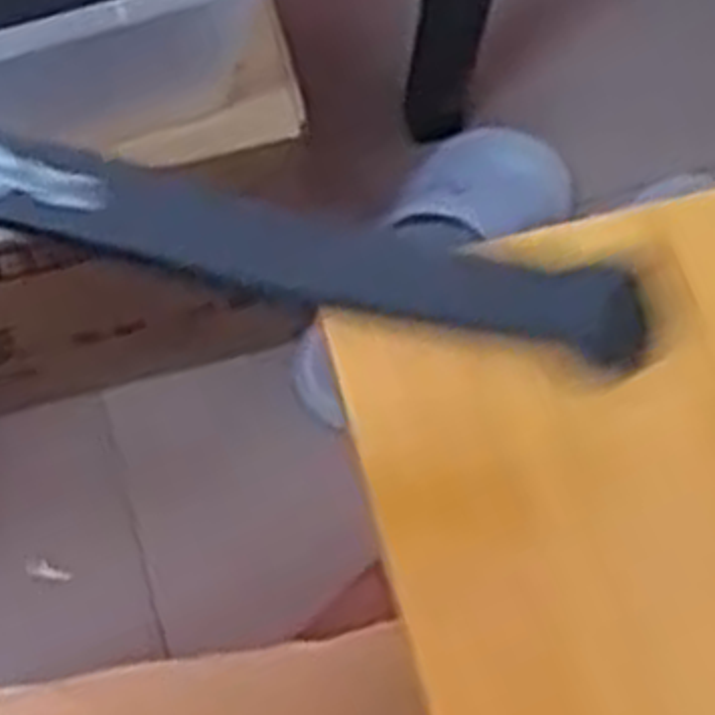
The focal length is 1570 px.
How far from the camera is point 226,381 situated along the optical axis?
0.971m

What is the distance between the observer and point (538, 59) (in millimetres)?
1079

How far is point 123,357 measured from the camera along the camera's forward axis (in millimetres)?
909

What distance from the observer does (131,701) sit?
1.713 feet

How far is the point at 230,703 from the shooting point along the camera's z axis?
0.514m

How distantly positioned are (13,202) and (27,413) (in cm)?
65.2

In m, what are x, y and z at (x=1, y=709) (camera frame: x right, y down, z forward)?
(-0.118, 0.117, 0.517)

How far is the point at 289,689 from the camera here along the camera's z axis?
514 mm

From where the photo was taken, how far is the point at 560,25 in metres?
1.086

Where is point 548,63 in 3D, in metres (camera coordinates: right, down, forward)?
(0.132, -0.203, 1.082)

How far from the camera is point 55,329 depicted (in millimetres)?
836

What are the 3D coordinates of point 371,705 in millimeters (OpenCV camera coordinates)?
(5, 113, 509)

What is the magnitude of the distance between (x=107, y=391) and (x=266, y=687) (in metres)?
0.474

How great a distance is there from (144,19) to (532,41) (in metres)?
0.550

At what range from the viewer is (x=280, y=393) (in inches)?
37.93
